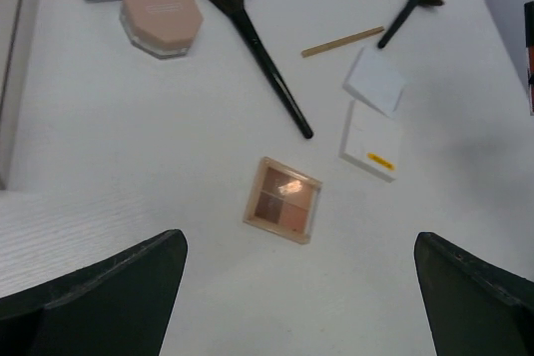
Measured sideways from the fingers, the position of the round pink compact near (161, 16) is 13.0 centimeters left.
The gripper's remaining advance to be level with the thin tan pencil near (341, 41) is 37.3 centimeters.
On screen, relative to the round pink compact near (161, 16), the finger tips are lower.
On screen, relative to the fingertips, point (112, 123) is higher.
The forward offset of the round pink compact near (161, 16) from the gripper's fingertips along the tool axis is 25.2 centimeters.
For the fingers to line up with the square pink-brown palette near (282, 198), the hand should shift 2.6 centimeters left.
